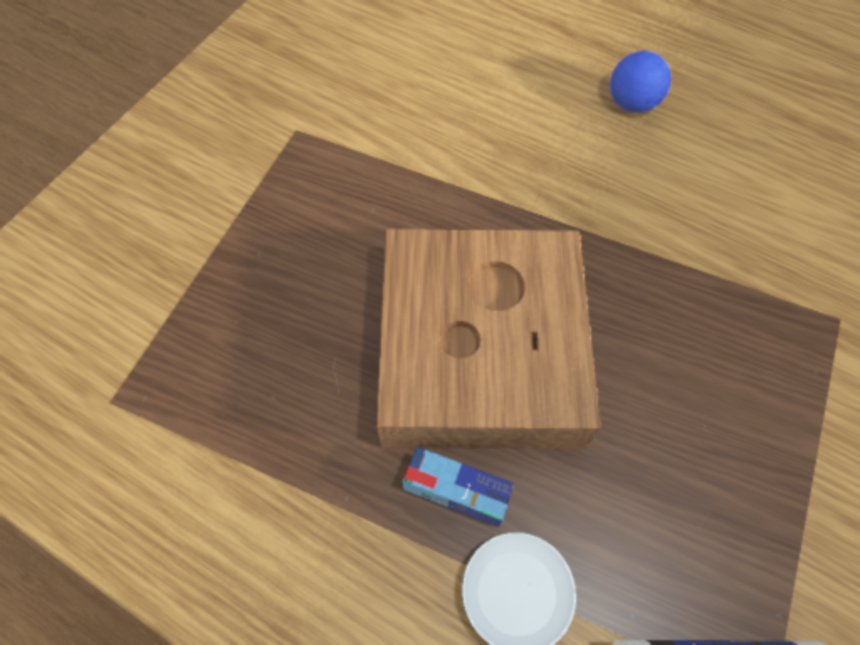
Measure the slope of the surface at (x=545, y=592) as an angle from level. 0 deg
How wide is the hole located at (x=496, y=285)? 4 cm
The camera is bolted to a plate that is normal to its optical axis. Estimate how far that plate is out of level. 26 deg
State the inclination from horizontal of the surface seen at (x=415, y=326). 0 deg
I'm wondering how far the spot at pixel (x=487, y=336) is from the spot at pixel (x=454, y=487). 10 cm
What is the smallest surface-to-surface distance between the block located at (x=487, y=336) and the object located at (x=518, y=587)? 6 cm
